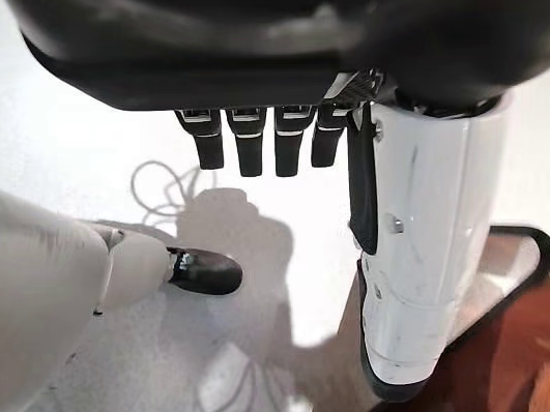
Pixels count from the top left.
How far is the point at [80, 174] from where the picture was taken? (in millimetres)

Estimated at 506mm.

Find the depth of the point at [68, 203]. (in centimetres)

The camera is 49.4cm from the point at [68, 203].

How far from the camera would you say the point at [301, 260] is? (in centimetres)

Estimated at 55.4cm.

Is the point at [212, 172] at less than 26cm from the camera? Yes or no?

no

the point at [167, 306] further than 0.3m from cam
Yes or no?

yes

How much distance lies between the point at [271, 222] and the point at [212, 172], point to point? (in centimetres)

Just about 12.8cm.

